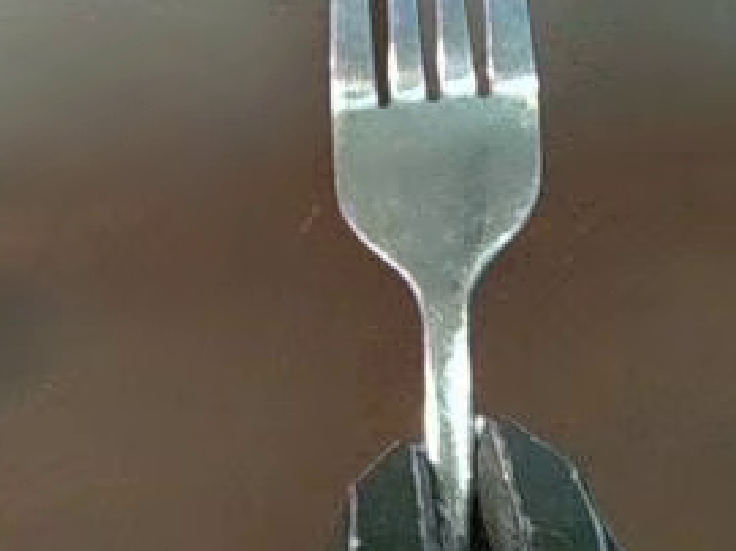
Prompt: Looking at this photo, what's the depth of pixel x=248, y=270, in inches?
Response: Roughly 14.8 in from the viewpoint.

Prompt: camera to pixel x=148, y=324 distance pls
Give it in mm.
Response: 356 mm or so.

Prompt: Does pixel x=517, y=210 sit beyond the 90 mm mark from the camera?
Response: yes

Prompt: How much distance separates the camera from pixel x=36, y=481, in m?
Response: About 0.304 m.

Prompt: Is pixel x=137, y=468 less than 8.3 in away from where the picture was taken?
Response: no

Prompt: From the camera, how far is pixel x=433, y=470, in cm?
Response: Estimated at 9.7 cm.

